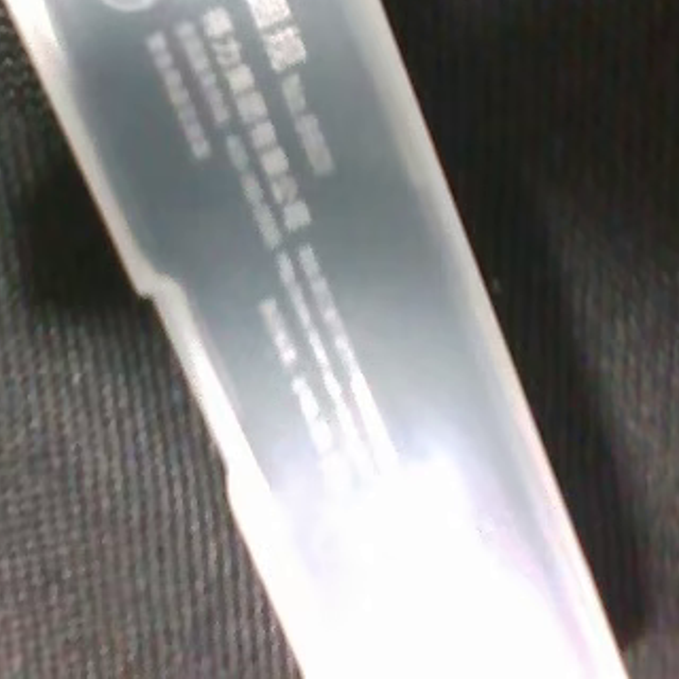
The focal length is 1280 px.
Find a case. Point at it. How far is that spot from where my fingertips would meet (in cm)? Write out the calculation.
Where the fingertips would meet: pixel (320, 490), depth: about 12.4 cm
Case: pixel (272, 236), depth: about 12.7 cm
Forward = object depth - fingertip depth = 12.7 - 12.4 = 0.3 cm
Right of the fingertips: about -0.5 cm
Down from the fingertips: about -2.4 cm
Total distance = sqrt(forward^2 + right^2 + down^2) = sqrt(0.3^2 + (-0.5)^2 + (-2.4)^2) = 2.5 cm
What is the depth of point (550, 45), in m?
0.136
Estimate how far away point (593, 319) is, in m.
0.148
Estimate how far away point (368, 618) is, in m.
0.143
